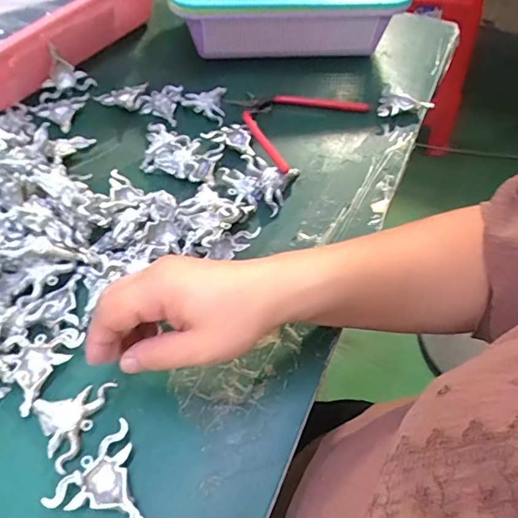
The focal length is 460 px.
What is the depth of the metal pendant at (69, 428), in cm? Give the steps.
Edge pixels: (113, 382), (60, 474)
Physical size across the line of sight ~ 7.2 cm
Apparent size = sqrt((113 - 60)**2 + (474 - 382)**2) = 106 px
Distance = focal length * physical size / apparent size = 460 * 7.2 / 106 = 31.2 cm
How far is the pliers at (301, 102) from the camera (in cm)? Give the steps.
Edge pixels: (232, 104), (368, 104)
Physical size across the line of sight ~ 14.4 cm
Apparent size = 368 - 232 = 136 px
Distance = focal length * physical size / apparent size = 460 * 14.4 / 136 = 48.7 cm
